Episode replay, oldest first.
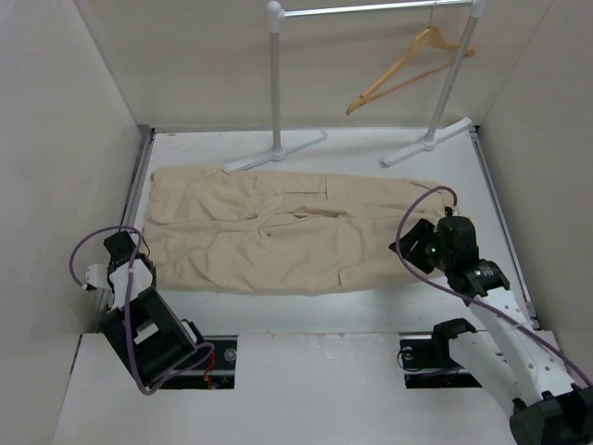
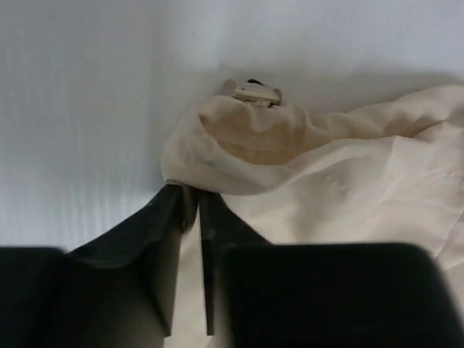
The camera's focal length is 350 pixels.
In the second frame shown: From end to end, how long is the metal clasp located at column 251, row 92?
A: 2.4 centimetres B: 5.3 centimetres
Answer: A: 2.4 centimetres
